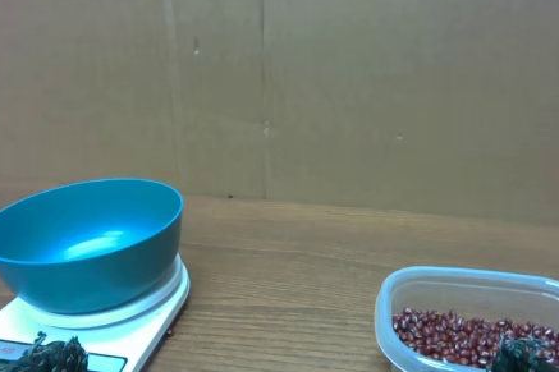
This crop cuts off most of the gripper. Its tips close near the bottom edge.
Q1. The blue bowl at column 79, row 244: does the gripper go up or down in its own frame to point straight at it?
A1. down

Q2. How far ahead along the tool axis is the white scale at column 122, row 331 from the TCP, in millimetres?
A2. ~199 mm

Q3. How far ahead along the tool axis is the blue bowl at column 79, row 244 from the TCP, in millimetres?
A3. ~304 mm

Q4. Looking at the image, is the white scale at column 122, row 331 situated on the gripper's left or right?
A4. left

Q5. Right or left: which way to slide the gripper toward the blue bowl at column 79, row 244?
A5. left

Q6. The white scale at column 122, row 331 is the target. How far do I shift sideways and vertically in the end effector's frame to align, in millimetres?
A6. left 141 mm; down 161 mm

